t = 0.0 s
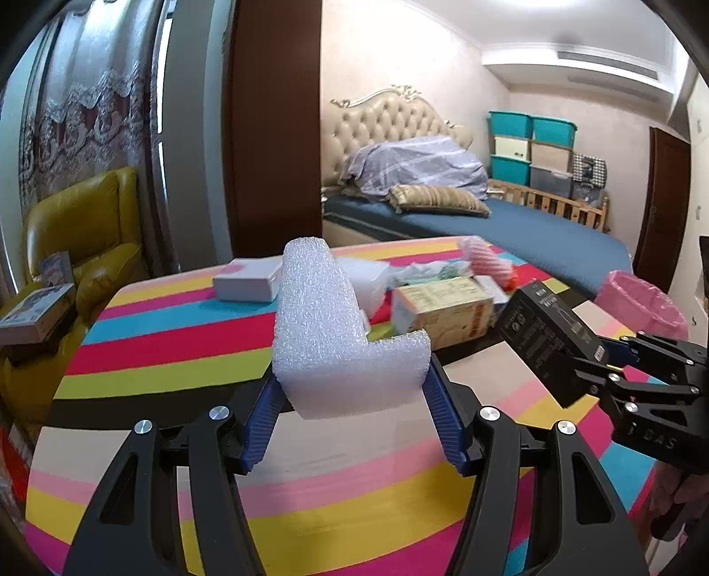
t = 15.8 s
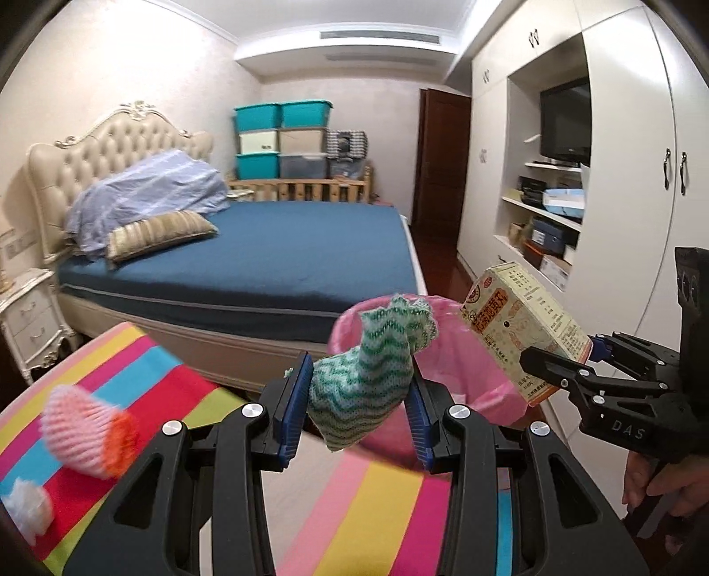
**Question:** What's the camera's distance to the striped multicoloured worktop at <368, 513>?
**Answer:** roughly 15.0 cm

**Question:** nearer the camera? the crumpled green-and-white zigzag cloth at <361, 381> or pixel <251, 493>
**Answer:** pixel <251, 493>

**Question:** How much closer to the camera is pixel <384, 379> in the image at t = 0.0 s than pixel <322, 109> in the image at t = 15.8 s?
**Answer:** 244.3 cm

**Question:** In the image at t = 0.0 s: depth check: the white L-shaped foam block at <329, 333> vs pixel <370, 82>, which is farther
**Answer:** pixel <370, 82>

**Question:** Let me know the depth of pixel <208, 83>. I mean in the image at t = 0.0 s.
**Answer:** roughly 92.4 cm

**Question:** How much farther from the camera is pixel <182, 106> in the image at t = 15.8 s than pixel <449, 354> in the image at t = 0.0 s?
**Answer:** 151.1 cm

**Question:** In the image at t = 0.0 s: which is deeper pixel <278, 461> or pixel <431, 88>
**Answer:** pixel <431, 88>

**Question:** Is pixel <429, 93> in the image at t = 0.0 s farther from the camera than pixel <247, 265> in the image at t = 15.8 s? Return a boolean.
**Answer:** true

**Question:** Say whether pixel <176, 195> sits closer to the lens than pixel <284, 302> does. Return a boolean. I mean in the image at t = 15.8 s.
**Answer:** false

